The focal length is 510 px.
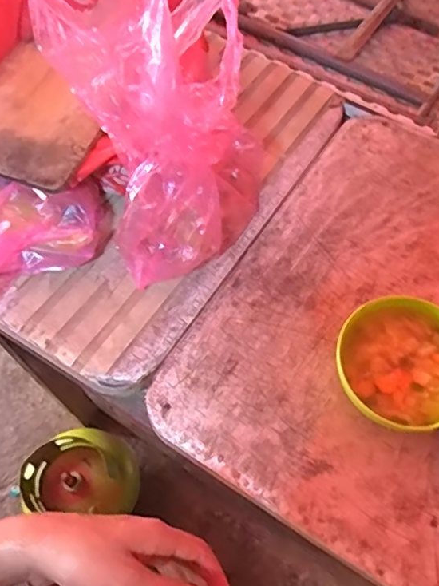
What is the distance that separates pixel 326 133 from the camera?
78.7 cm

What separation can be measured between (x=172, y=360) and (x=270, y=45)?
0.671m

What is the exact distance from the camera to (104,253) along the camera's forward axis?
2.291 ft

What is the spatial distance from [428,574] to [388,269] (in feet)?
1.190

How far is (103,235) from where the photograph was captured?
2.332 feet

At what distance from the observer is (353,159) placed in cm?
75.8

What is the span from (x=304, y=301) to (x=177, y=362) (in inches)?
7.13

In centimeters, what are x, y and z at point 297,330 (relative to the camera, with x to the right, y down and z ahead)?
(10.0, 4.7, 64.6)

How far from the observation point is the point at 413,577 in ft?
1.694

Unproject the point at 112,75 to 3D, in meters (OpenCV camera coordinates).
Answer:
(-0.104, -0.216, 0.516)

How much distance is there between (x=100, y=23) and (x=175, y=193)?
0.595ft

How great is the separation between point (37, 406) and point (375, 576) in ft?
3.628

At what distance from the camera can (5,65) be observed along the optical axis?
2.231ft

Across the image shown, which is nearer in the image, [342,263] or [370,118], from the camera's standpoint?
[342,263]

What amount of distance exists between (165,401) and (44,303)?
20.4cm

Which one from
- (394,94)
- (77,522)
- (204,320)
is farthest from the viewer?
(394,94)

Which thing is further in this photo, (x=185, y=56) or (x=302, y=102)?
(x=302, y=102)

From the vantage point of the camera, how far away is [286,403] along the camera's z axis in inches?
23.58

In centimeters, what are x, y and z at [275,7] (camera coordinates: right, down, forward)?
(11.3, -56.3, 100.0)

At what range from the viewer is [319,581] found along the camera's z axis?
124.1 cm

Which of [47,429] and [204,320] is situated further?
[47,429]

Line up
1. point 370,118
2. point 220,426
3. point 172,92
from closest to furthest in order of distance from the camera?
1. point 172,92
2. point 220,426
3. point 370,118

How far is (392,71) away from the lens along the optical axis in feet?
2.981
